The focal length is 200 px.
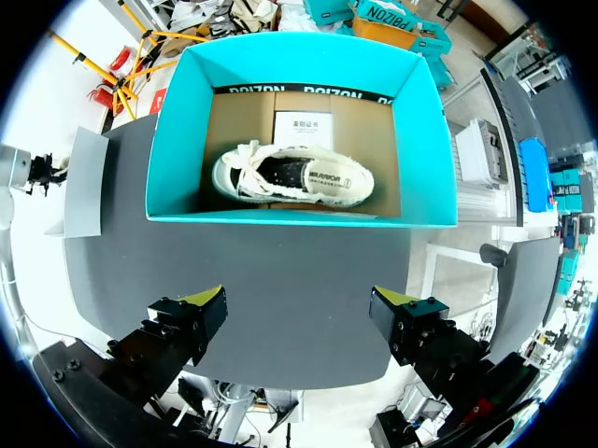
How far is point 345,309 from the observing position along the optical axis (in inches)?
13.92

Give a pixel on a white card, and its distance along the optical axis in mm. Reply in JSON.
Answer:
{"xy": [303, 125], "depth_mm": 347}

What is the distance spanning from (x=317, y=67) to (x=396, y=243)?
0.36 m

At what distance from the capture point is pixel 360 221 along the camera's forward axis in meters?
0.20

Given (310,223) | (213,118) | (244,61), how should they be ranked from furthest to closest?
(213,118)
(244,61)
(310,223)

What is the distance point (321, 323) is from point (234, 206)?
280 mm

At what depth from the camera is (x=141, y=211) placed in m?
0.34

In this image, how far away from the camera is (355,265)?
0.35 meters

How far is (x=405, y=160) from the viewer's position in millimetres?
319

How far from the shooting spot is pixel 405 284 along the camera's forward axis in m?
0.35

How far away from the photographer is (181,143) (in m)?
0.26

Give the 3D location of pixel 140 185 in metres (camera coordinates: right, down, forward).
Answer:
(-0.373, -0.086, 0.343)

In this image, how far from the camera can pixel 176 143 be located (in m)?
0.24

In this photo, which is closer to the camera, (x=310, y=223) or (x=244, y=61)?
(x=310, y=223)

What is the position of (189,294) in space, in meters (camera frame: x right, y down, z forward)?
(-0.235, 0.154, 0.350)

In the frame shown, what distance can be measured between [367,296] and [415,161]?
0.27 metres

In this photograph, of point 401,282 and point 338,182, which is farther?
point 401,282

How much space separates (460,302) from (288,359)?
56.9 cm
